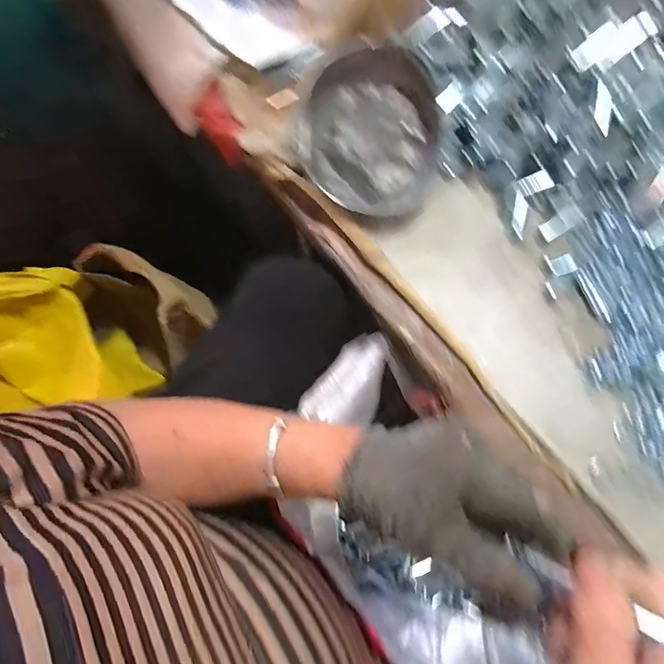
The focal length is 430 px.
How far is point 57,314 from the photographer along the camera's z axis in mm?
588

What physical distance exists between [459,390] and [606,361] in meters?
0.127

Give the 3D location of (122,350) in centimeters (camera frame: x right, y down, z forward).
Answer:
(-34.5, 3.2, 70.5)

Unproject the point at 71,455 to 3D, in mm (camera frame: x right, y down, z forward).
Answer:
(-158, 76, 257)

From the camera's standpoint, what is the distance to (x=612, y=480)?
1.083ft

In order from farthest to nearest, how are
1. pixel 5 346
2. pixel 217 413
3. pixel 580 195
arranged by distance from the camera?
pixel 5 346, pixel 580 195, pixel 217 413

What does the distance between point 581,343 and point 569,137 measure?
0.596 feet

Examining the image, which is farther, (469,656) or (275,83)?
(275,83)

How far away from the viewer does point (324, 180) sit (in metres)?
0.394

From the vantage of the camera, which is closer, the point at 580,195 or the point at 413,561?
the point at 580,195

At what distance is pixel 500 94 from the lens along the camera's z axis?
1.313 ft

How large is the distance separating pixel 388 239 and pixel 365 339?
96mm

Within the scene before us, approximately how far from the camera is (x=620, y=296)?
37.2 cm

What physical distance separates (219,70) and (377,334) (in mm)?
330

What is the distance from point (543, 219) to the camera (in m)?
0.401

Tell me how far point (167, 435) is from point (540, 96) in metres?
0.428

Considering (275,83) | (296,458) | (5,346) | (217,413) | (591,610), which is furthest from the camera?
(5,346)

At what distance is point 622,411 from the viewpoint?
34.5 centimetres

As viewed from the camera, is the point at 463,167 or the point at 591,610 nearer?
the point at 591,610

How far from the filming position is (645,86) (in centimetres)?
36.2

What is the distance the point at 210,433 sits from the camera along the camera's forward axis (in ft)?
1.037

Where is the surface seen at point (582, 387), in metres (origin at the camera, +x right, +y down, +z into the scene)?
(0.216, 0.048, 0.361)

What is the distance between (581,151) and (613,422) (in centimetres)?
23.7
